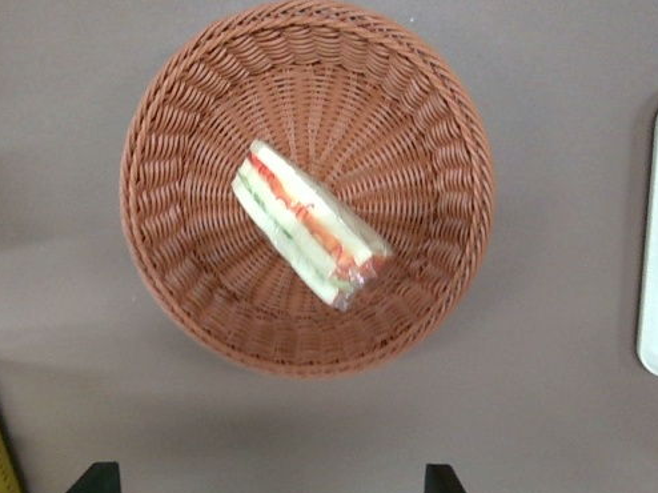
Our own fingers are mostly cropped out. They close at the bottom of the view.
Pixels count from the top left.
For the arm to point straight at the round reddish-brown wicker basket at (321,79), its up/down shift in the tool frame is 18.8 cm up.
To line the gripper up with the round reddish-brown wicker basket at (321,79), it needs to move 1.9 cm right.
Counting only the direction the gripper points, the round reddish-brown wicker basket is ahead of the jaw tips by 28.1 cm.
